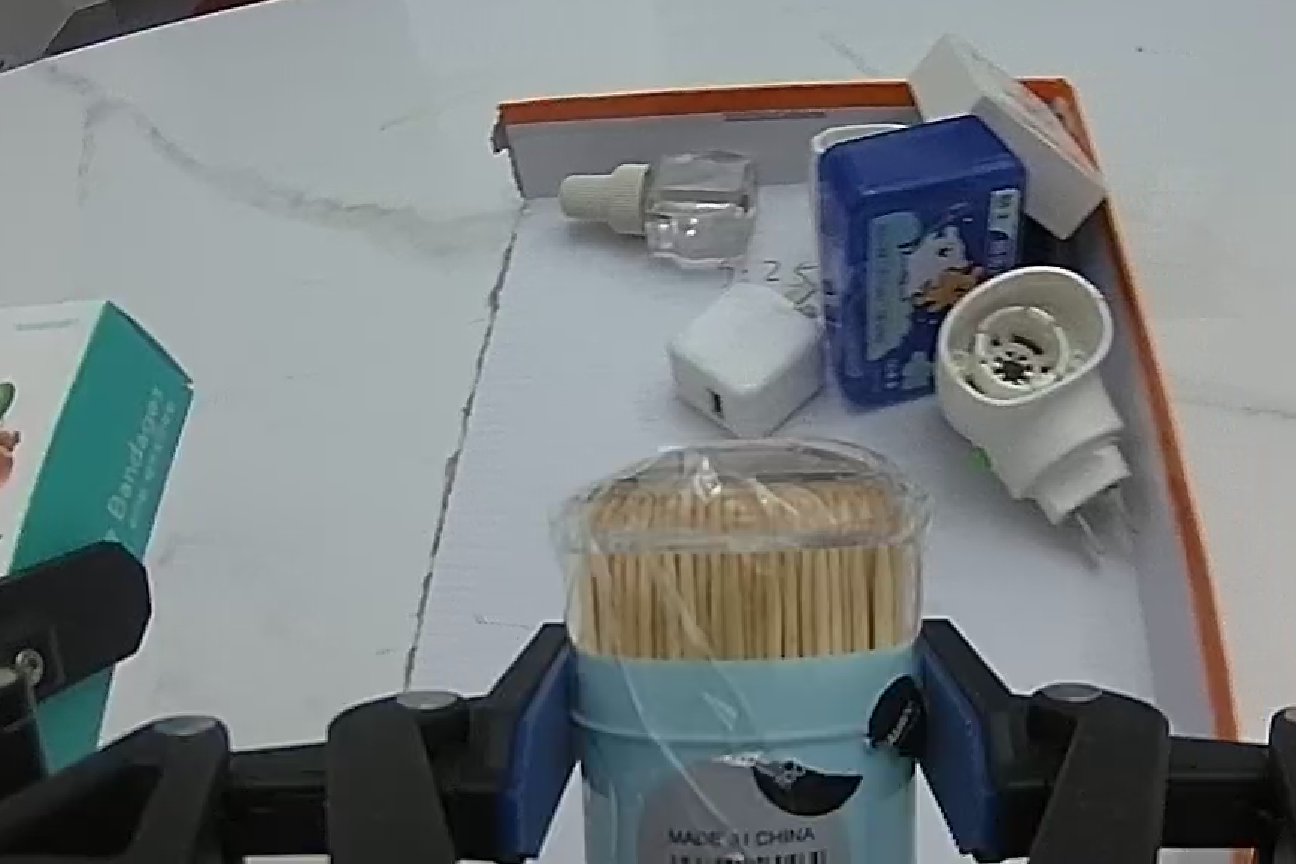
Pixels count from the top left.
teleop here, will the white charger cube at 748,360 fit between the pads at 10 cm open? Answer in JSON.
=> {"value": true}
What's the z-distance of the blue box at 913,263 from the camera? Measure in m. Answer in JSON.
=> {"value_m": 0.331}
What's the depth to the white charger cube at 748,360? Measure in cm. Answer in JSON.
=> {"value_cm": 35.7}
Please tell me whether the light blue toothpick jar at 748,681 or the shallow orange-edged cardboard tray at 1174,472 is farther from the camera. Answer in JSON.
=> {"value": "shallow orange-edged cardboard tray"}
